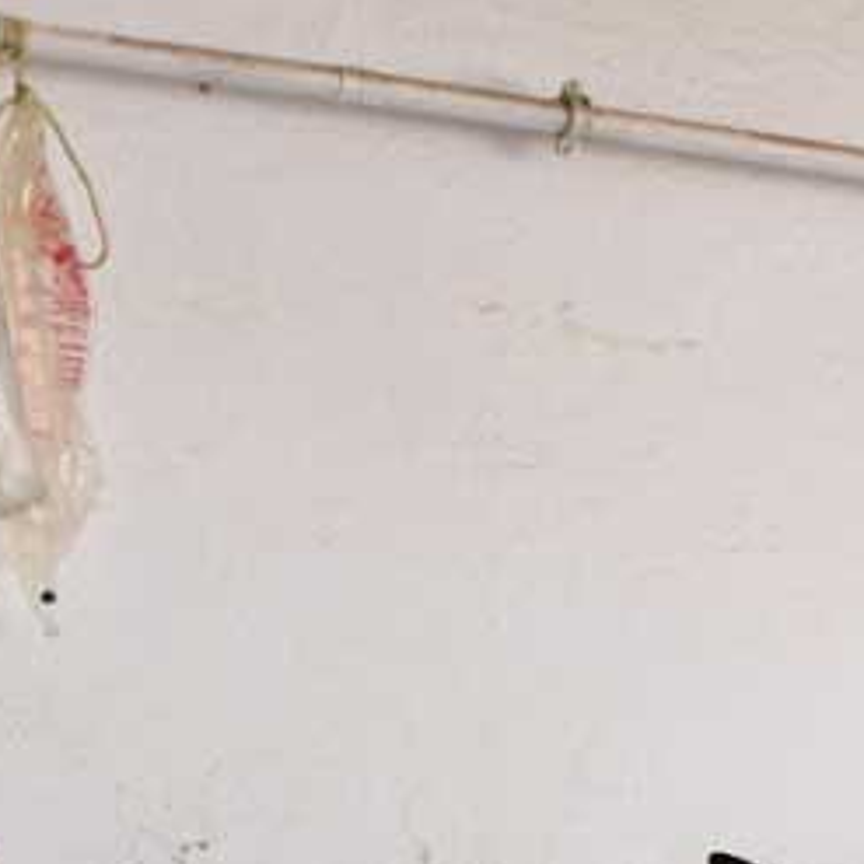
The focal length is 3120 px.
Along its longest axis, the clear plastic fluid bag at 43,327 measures 0.48 m.
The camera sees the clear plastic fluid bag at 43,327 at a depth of 2.93 m.
